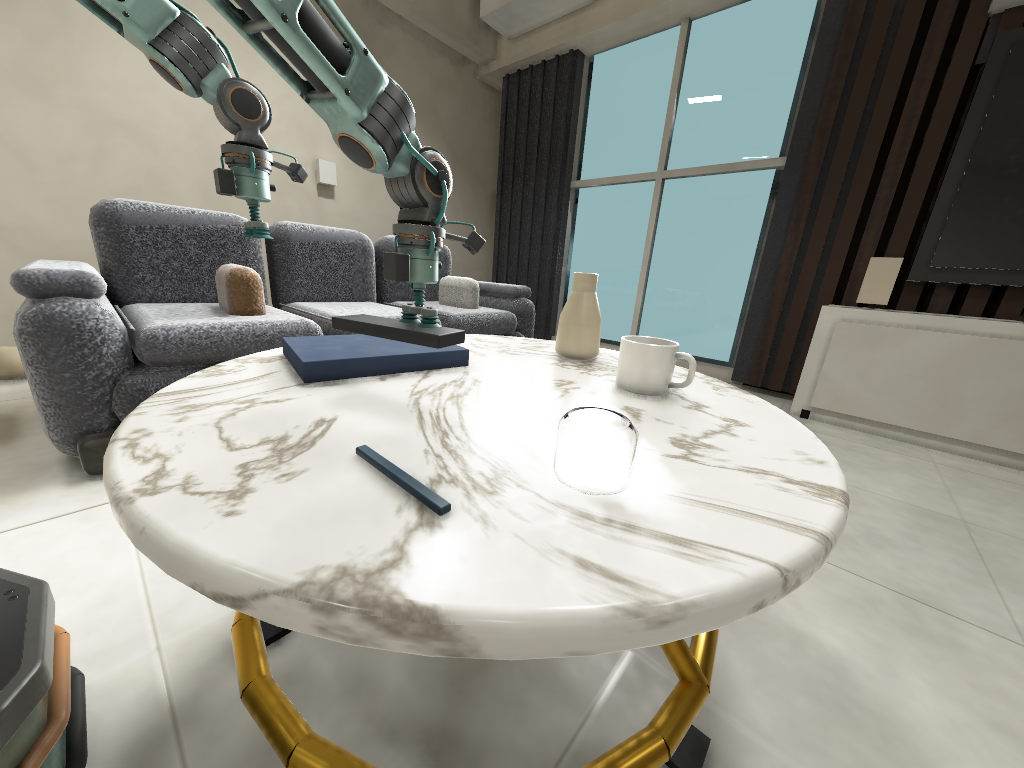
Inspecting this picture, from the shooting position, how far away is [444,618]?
0.697ft

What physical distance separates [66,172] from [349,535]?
2.968 metres

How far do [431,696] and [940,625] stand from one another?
1.088m

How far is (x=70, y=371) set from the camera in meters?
1.045

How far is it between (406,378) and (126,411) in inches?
43.22

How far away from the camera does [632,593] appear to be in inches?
9.27

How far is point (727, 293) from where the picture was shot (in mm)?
2694

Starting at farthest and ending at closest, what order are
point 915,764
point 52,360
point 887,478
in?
point 887,478
point 52,360
point 915,764

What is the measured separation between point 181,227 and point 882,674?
2.638 meters

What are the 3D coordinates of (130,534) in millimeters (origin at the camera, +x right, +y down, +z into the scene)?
(-281, 111, 273)

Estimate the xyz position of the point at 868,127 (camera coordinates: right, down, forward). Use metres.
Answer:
(1.922, -1.383, 1.997)

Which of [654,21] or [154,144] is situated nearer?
[154,144]

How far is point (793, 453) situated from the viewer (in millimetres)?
460

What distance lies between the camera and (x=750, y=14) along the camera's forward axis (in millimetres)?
2352

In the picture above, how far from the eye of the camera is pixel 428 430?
0.448 m

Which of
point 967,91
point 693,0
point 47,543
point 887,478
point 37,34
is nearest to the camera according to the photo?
point 47,543

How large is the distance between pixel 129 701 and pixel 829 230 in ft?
10.605

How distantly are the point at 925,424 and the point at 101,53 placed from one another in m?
4.500

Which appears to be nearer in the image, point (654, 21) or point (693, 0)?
point (693, 0)

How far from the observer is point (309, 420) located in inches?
17.74

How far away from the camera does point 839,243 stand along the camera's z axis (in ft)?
7.003

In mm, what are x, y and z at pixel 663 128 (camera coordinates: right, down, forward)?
(1141, -1924, 2790)

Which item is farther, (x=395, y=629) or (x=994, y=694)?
(x=994, y=694)
